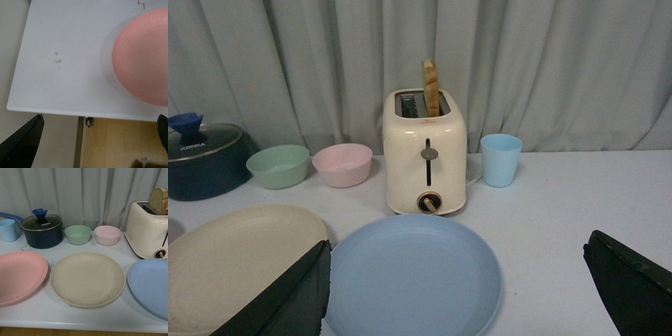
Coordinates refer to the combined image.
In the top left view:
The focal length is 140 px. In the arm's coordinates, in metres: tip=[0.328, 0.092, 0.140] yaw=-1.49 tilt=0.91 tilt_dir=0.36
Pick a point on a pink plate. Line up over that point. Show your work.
Pink plate: pixel (158, 55)
Going straight down, the gripper lands at: (130, 134)
Offset right in the picture ≈ 0.093 m
Offset up in the picture ≈ 0.160 m
Picture right, in the arm's axes = (cos(yaw), sin(yaw)) = (cos(-1.49), sin(-1.49)) = (0.081, -0.997)
Picture up, in the arm's axes = (-sin(yaw), cos(yaw)) = (0.997, 0.081)
Move = offset right × picture right + offset up × picture up = 0.093 × (0.081, -0.997) + 0.160 × (0.997, 0.081) = (0.167, -0.080) m
Goal = tip + move = (0.328, 0.092) + (0.167, -0.080) = (0.495, 0.012) m
Distance to move = √(0.167² + (-0.080)²) = 0.185 m
Lined up before the move (within 0.02 m)? 0.185 ≥ 0.02, so no
